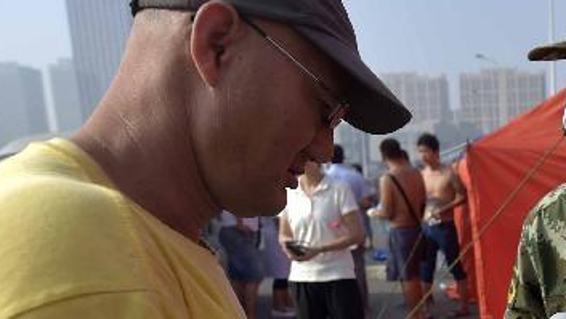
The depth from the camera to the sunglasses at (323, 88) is 75.1 cm.
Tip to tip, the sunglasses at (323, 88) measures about 12.5 cm.
